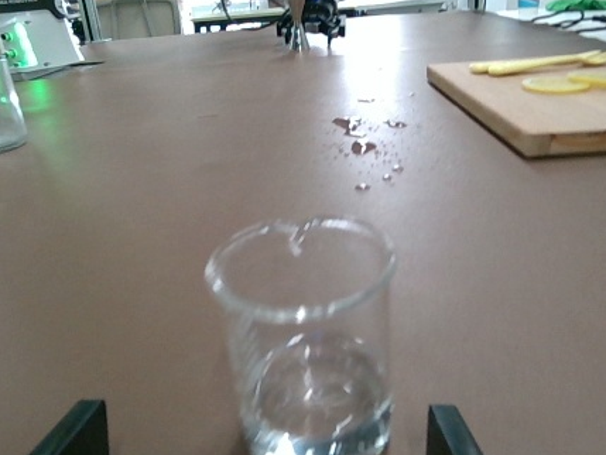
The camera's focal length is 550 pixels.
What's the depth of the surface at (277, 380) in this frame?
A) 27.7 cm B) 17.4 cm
B) 17.4 cm

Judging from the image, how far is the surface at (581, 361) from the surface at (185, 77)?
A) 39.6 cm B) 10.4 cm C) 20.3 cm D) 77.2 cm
D) 77.2 cm

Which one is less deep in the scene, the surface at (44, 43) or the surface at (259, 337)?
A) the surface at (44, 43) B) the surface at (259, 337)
B) the surface at (259, 337)

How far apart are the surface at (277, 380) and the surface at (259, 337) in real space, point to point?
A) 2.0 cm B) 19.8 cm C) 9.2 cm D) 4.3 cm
A) 2.0 cm

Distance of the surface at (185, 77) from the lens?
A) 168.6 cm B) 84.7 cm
B) 84.7 cm

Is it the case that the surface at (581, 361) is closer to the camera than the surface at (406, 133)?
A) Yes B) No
A) Yes

